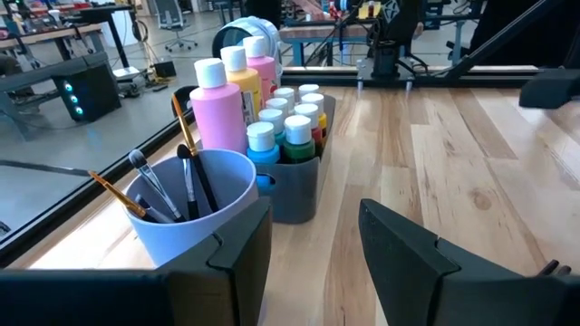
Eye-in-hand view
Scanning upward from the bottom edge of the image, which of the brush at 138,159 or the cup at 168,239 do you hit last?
The brush.
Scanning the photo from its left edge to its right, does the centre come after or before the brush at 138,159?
After.
